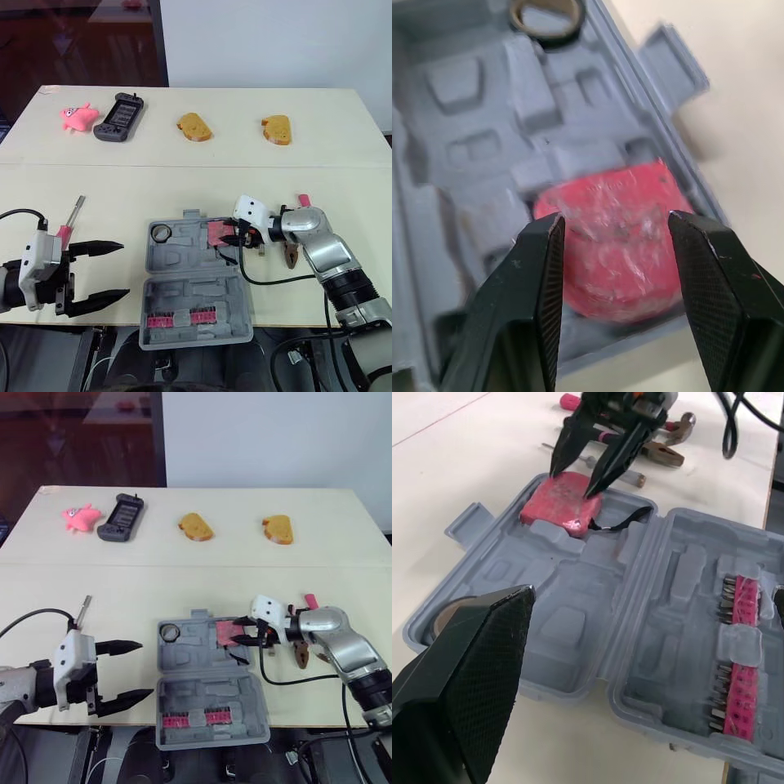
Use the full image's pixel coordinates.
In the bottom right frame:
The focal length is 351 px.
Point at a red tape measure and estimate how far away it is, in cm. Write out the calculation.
Position in the image: (562, 504)
Opposite edges: (534, 493), (598, 510)
Apparent size = sqrt((598 - 534)^2 + (510 - 493)^2) = 66 px
True size: about 5.9 cm
Distance = focal length * true size / apparent size = 351 * 5.9 / 66 = 31.4 cm
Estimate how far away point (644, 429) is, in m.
0.29
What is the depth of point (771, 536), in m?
0.30
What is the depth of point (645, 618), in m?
0.24
